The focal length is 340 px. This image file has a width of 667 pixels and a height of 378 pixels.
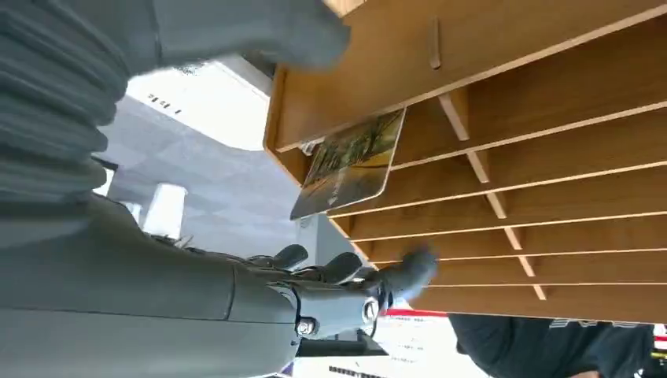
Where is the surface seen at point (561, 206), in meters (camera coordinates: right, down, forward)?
(0.100, 0.007, 0.149)

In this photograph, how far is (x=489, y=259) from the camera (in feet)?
0.678

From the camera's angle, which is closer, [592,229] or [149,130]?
[592,229]

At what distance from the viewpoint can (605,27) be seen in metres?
0.092

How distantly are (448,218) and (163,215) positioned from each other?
3046mm

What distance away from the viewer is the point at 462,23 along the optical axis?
0.126 m

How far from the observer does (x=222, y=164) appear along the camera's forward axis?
238.0 centimetres

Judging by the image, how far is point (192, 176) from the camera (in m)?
2.636

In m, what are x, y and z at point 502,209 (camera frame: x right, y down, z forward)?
(0.079, 0.009, 0.160)

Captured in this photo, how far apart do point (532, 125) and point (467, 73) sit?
0.104 feet

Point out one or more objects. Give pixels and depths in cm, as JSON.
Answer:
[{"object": "card", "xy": [349, 162], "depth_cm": 14.1}]

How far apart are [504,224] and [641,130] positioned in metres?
0.063

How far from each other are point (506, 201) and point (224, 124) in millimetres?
184

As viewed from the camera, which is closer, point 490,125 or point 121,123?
point 490,125

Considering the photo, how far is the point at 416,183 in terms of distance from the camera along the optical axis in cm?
17.6

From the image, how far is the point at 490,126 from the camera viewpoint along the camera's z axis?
13.3 cm

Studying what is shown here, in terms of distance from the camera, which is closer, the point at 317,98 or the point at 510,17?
the point at 510,17

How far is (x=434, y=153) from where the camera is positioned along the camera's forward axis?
0.480 feet
